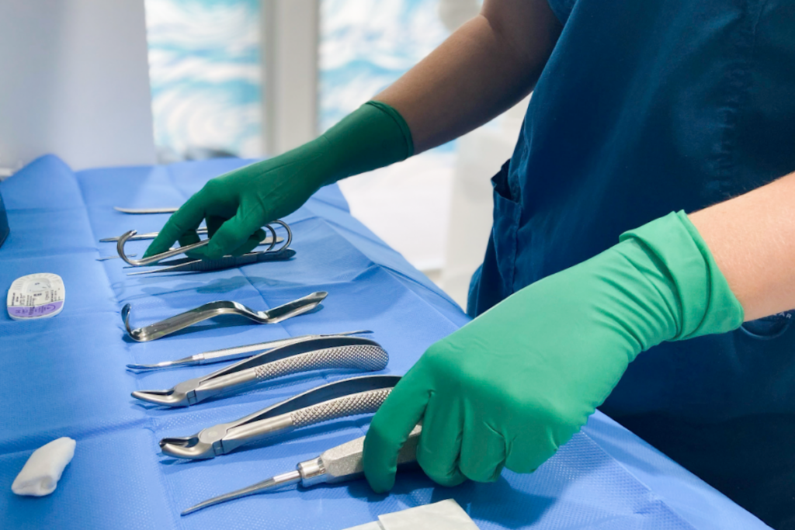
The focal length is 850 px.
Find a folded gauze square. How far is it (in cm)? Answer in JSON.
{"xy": [44, 468], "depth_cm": 45.4}
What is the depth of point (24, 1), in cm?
97.1
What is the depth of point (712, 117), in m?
0.574
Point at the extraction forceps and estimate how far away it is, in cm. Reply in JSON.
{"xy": [275, 368], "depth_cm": 54.7}
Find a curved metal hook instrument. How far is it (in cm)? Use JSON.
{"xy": [199, 245], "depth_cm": 72.2}
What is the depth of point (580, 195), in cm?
66.4
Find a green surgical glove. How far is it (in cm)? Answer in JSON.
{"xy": [549, 358], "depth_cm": 46.2}
